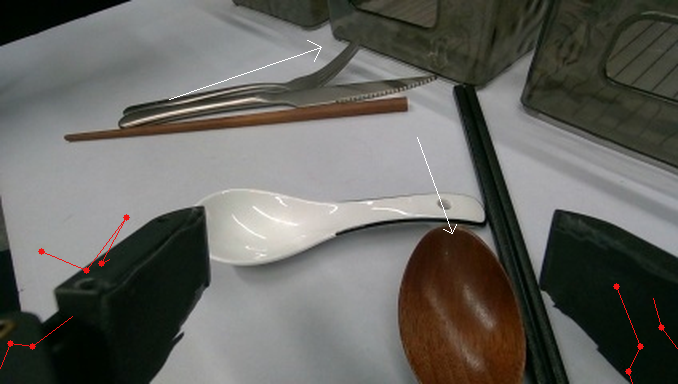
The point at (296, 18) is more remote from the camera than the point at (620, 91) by 0.17 m.
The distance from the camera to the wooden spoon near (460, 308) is 0.13 m.
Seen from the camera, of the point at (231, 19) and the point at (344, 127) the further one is the point at (231, 19).
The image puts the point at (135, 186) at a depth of 0.21 m.
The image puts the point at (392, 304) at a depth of 0.14 m.
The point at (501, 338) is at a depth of 0.12 m.
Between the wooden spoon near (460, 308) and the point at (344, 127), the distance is 0.13 m.
